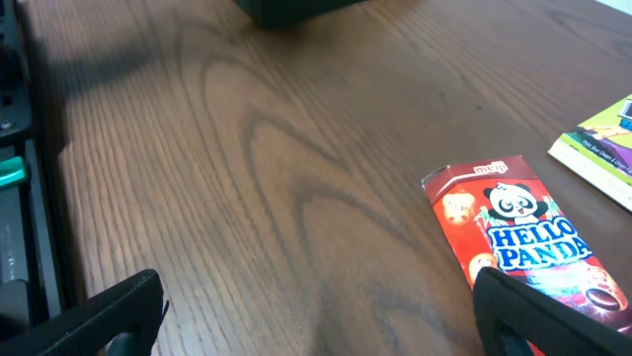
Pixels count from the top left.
(1) Point <415, 65> or point <208, 290>, farther from camera?
Solution: Point <415, 65> is the farther one.
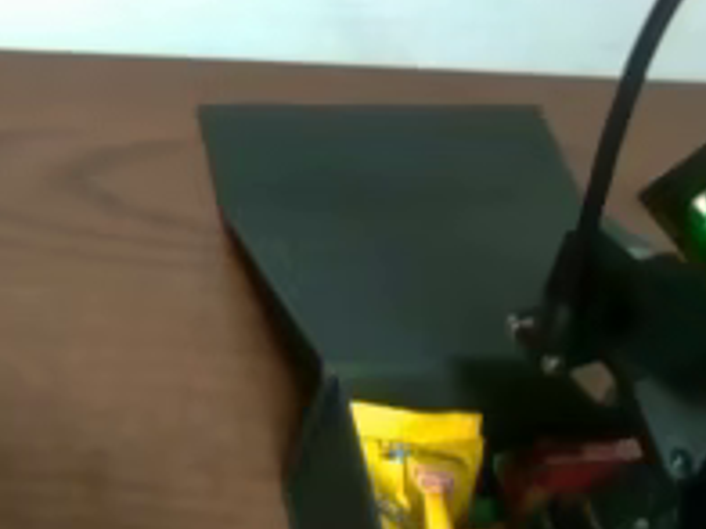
(2) Point <232, 199> or point <149, 476>, farther from camera?
Solution: Point <232, 199> is the farther one.
